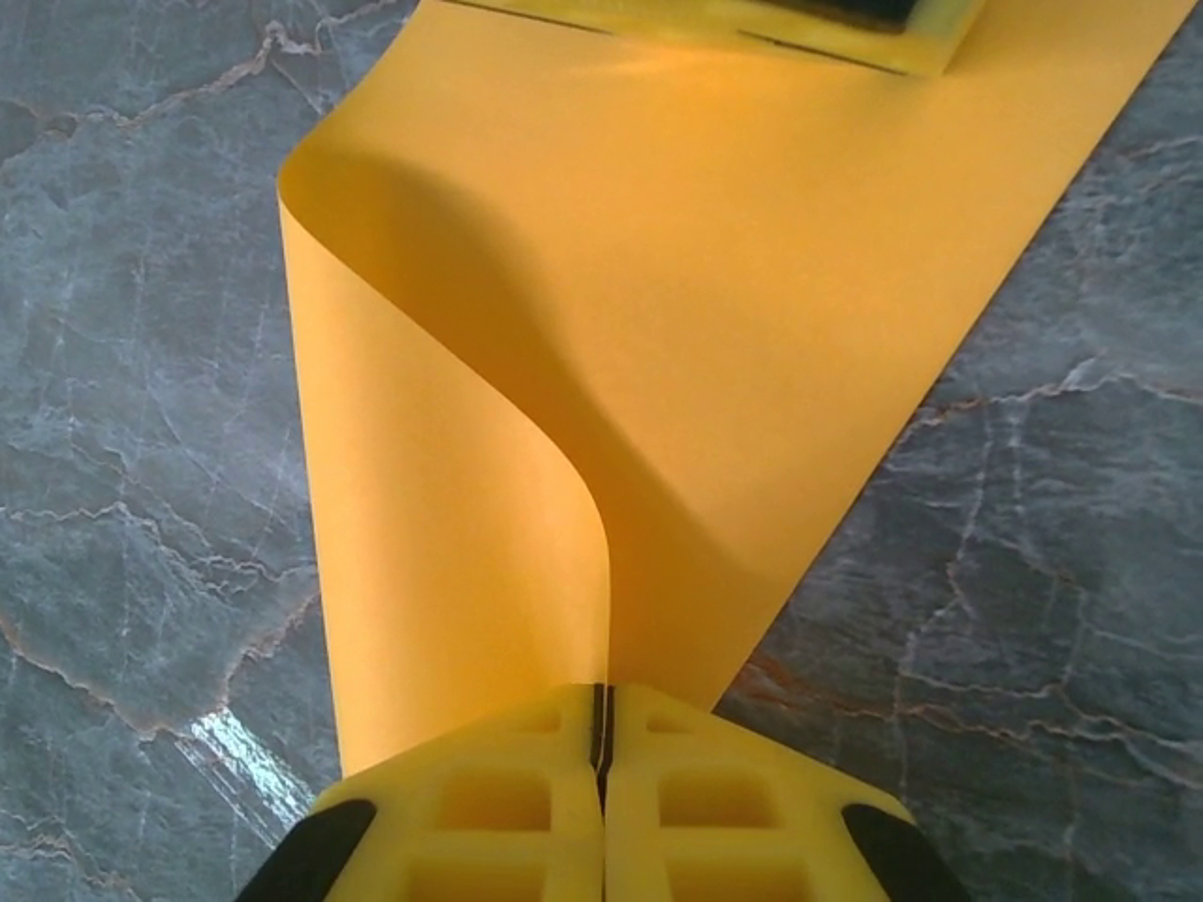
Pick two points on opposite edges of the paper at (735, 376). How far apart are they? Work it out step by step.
True size: about 7.7 cm
Edge pixels: (735, 53), (735, 671)
Size in the image = 671 - 53 = 618 px
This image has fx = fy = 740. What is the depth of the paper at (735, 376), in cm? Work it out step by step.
Distance = focal length * true size / size in the image = 740 * 7.7 / 618 = 9.2 cm
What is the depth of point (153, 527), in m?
0.136
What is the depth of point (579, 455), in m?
0.098
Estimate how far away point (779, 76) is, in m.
0.089
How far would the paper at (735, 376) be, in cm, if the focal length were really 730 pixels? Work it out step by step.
Distance = focal length * true size / size in the image = 730 * 7.7 / 618 = 9.1 cm
